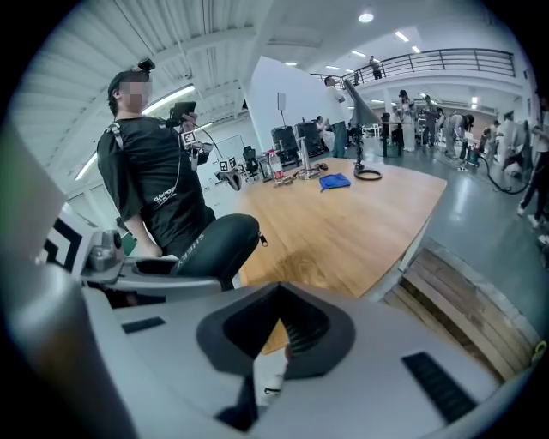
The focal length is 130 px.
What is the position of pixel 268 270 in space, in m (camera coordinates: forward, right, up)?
(0.315, -0.022, -0.132)

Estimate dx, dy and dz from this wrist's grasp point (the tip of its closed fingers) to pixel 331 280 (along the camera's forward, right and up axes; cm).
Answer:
(13.9, 12.2, -7.8)

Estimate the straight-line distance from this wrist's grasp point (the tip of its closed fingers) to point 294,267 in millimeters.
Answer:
211

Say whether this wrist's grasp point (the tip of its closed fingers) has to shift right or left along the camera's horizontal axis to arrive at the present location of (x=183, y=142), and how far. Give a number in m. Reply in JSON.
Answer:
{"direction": "left", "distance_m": 0.435}

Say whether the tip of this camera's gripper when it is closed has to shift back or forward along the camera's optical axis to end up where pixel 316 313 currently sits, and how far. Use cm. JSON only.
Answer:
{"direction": "back", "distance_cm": 4.5}

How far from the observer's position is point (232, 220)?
0.154 metres

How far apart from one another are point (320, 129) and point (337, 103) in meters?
1.542

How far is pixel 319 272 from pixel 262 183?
0.840 metres

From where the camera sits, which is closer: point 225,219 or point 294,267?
point 225,219

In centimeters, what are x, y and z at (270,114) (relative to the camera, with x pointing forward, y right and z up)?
(287.7, -16.5, 274.2)

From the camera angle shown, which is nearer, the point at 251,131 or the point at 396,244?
the point at 396,244

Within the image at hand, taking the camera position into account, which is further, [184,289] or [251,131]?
[251,131]

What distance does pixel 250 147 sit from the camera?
12.600 ft

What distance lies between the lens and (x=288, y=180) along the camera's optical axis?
0.809 m

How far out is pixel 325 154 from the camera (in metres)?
3.534

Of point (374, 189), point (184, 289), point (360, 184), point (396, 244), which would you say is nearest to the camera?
point (184, 289)

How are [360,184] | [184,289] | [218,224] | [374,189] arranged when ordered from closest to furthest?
[184,289], [218,224], [374,189], [360,184]

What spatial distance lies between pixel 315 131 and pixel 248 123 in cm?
265.4

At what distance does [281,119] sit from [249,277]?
12.819 ft

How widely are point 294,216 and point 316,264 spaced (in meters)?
0.228

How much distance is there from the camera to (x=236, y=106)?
3.695 metres

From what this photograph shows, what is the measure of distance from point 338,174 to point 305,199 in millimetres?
288

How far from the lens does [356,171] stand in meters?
0.660

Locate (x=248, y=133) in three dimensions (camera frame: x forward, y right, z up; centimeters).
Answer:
(440.0, -109.6, 327.3)

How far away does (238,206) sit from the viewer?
0.733 meters

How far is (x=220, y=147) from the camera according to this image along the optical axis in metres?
4.176

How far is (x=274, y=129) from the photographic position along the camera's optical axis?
3010 millimetres
